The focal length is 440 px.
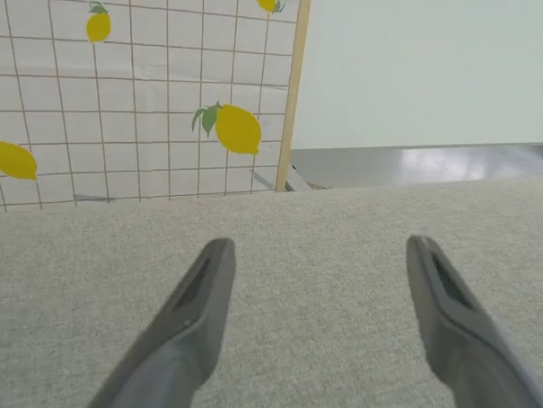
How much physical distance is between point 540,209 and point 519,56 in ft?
3.376

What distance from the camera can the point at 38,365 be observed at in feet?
0.474

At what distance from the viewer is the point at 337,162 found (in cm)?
114.0

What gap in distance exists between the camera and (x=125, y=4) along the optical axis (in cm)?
62.2

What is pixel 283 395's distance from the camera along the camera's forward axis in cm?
14.2

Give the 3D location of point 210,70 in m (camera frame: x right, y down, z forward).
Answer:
(-0.094, -0.208, 0.704)

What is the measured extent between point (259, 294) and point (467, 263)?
11.2 centimetres

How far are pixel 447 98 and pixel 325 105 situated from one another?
347 millimetres

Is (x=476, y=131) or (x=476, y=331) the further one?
(x=476, y=131)

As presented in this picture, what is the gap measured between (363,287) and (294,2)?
603 millimetres

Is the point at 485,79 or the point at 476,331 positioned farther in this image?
the point at 485,79

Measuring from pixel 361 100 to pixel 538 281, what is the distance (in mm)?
880

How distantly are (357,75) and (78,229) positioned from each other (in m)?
0.892

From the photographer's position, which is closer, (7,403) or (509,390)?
(509,390)

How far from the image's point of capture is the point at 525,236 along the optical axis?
255 mm

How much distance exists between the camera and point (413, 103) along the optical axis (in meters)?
1.096

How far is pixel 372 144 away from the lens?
1119mm

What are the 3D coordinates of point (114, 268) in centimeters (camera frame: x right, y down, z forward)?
(-6.7, 2.8, 19.4)

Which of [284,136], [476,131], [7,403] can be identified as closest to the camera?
[7,403]

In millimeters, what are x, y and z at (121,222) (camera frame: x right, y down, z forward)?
(-75, 9, 228)

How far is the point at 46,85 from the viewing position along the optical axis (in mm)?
644

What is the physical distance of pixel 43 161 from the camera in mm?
696

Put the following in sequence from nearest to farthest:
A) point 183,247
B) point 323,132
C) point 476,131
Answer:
point 183,247 < point 323,132 < point 476,131
